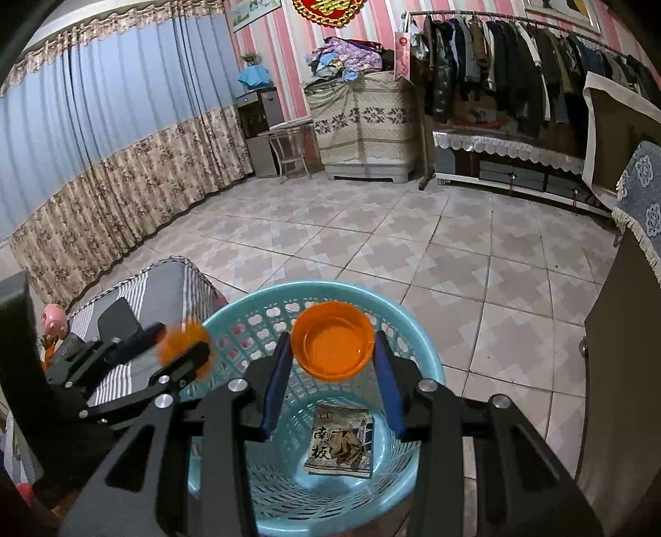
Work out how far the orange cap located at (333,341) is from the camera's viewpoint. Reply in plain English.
The depth of the orange cap located at (333,341) is 12 cm.
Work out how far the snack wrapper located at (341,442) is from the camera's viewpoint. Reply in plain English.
The depth of the snack wrapper located at (341,442) is 30 cm.
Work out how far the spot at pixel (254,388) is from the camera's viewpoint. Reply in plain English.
The depth of the spot at pixel (254,388) is 8 cm.
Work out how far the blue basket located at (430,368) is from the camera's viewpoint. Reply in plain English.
The depth of the blue basket located at (430,368) is 17 cm.
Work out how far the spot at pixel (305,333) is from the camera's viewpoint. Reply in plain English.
The depth of the spot at pixel (305,333) is 12 cm.
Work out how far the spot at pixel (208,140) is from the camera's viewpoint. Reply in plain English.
The depth of the spot at pixel (208,140) is 228 cm.
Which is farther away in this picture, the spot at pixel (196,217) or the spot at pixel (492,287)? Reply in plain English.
In terms of distance to the camera, between the spot at pixel (196,217) and the spot at pixel (492,287) the larger belongs to the spot at pixel (196,217).
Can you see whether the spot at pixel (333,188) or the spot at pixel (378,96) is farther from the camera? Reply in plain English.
As for the spot at pixel (333,188) and the spot at pixel (378,96), the farther away is the spot at pixel (333,188).
